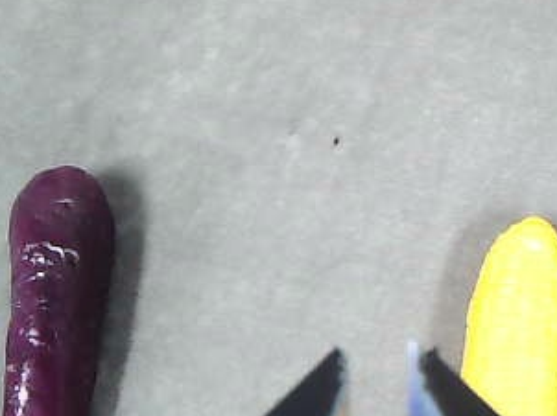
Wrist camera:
How far is the point at (45,306) from where the picture was taken?
The point at (45,306) sits 370 mm from the camera.

Who's farther from the camera here, the point at (367,201) or the point at (135,107)?
Between the point at (135,107) and the point at (367,201), the one that lies farther from the camera is the point at (135,107).

closer to camera: the point at (469,19) or the point at (358,409)?
Between the point at (469,19) and the point at (358,409), the one that comes first in depth is the point at (358,409).

how far is it the point at (135,107) to the point at (45,306)
Taking depth into account, the point at (135,107) and the point at (45,306) are 127 mm apart.

Roughly how far is the point at (367,201) from the point at (469,19) in the actual scene?
The estimated distance from the point at (469,19) to the point at (367,201) is 113 mm.

The point at (227,216) is how far from the point at (358,409)?
The 3D distance between the point at (358,409) and the point at (227,216) comes to 115 mm.

